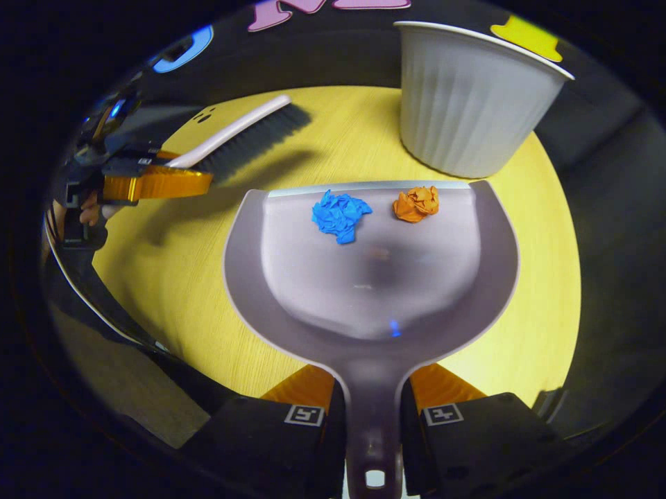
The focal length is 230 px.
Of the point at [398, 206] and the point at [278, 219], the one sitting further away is the point at [278, 219].
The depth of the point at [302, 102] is 0.400 meters.
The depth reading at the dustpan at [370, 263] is 0.174 meters.
